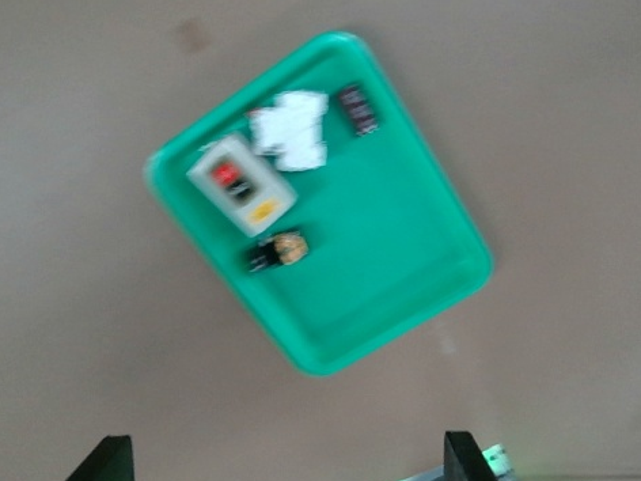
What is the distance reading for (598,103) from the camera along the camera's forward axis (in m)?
0.560

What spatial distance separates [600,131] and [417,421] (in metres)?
0.426

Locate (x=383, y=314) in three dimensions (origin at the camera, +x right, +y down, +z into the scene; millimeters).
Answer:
(77, 90, 641)

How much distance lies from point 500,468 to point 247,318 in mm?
418

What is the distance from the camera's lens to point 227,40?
538 millimetres

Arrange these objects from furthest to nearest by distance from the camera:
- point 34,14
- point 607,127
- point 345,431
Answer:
point 345,431, point 607,127, point 34,14

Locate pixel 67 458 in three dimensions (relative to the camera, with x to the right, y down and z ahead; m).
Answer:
(-0.350, 0.302, 0.724)

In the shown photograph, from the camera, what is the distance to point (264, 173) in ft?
1.771

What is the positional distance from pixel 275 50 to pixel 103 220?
0.894ft

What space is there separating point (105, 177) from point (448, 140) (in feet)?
1.253

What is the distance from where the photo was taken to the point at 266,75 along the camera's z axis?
0.532 metres

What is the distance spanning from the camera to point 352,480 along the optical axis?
0.738 metres

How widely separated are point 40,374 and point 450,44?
0.635 meters

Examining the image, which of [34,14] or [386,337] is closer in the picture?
[34,14]

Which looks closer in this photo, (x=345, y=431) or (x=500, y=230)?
(x=500, y=230)

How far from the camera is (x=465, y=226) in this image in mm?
583

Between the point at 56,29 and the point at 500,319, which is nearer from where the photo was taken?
the point at 56,29

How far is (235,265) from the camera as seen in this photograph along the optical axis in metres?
0.600

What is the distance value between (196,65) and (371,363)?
40.9cm

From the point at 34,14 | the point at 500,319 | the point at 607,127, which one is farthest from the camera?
the point at 500,319

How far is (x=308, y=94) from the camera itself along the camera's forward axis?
533mm

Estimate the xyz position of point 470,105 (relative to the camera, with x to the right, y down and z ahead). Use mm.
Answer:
(161, -144, 561)

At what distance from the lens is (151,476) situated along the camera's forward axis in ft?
2.411
